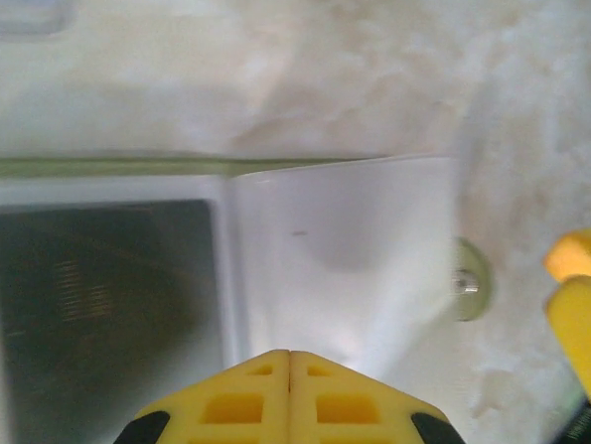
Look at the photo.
Report the depth value at point <347, 369>. Give it in cm. Leave out the unit.
8.0

How much distance lies between point <347, 369> and point <224, 407>, point to point? Give it in cm. Leave out the unit.
2.6

What distance is there between point <322, 310> and point <241, 323>? Give it in cm. Leave out the unit.
3.7

What is the depth value of point <245, 217>? Give it in cm. Leave out the unit.
12.8

distance from camera to point <322, 310>? Give it in cm. Leave out the unit.
14.8

Is point <241, 323> out past 7cm from the camera?
yes

Check which of point <197, 237> and point <224, 407> is farther from the camera.
point <197, 237>

